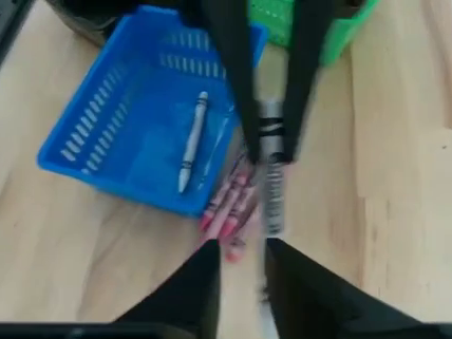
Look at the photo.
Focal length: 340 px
am I lined up on the blue basket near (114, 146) to within 2 in
Answer in JSON.
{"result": false}
Would you say the pink crayon near (241, 205) is less than 9.8 in from the gripper's fingertips? Answer in JSON.
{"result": true}
find the forward offset of the blue basket from the fingertips along the gripper's axis
Use inches. Round it. Answer in JSON.
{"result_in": 7}
